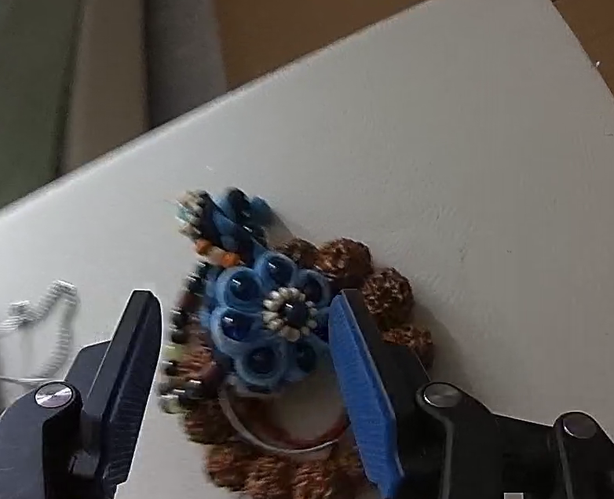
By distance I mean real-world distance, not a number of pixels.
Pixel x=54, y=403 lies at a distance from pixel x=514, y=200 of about 139 mm.
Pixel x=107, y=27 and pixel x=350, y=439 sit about 757 mm from each other.
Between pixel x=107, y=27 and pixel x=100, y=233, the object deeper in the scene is pixel x=107, y=27.
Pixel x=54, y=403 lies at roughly 72 mm from the camera.
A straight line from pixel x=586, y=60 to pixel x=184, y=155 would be 173 mm long.
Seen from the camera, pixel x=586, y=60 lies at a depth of 143 mm.
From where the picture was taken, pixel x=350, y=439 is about 146 mm away.
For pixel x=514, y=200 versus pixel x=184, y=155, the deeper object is pixel x=184, y=155.
